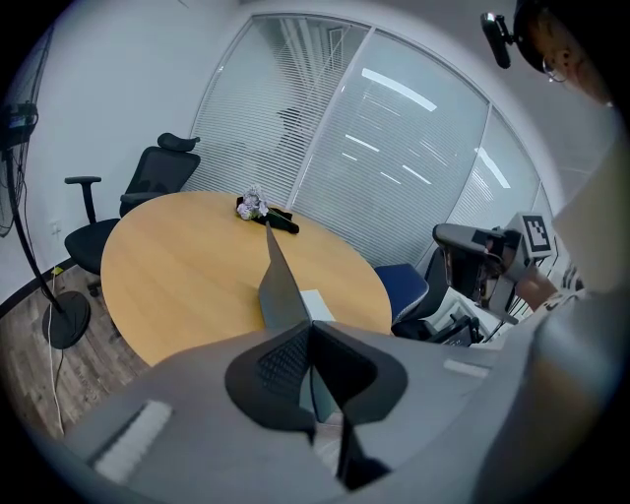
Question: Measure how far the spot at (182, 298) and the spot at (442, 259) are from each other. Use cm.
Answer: 127.1 cm

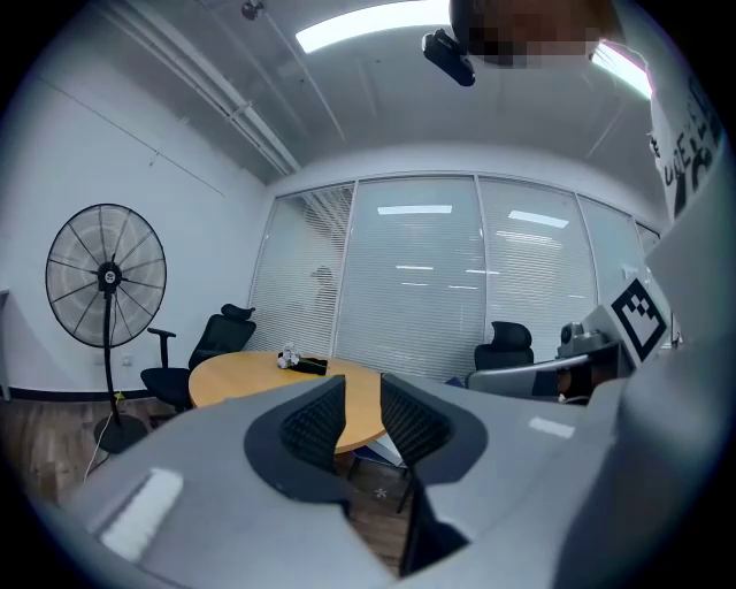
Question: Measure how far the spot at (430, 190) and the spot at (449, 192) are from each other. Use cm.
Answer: 16.2 cm

